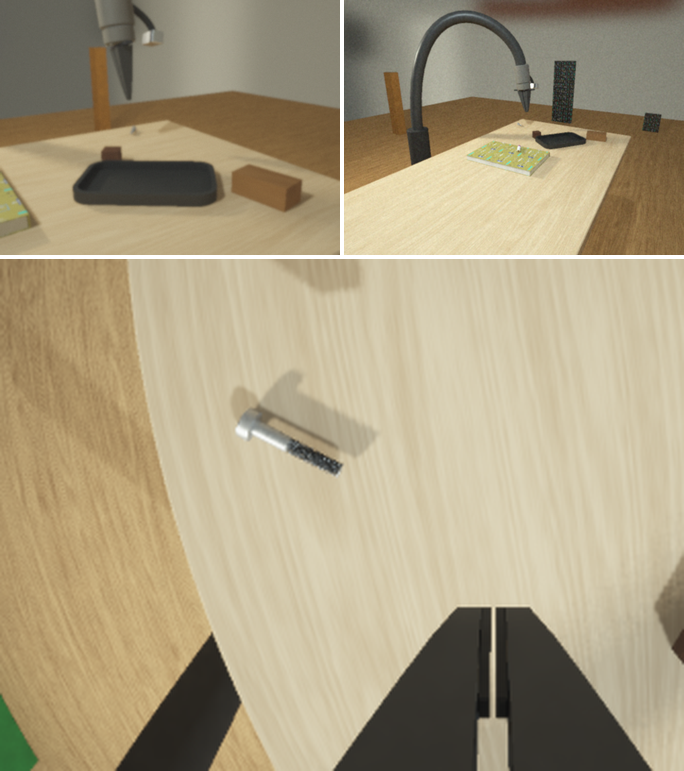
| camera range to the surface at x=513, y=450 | 17.7 centimetres. |
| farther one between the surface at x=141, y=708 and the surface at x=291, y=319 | The surface at x=141, y=708. |
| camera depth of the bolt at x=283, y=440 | 18.3 centimetres. |
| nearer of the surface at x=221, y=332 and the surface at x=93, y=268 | The surface at x=221, y=332. |
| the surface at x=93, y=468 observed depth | 115.1 centimetres. |
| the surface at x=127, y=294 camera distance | 102.0 centimetres. |
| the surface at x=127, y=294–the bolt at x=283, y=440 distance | 104.7 centimetres. |
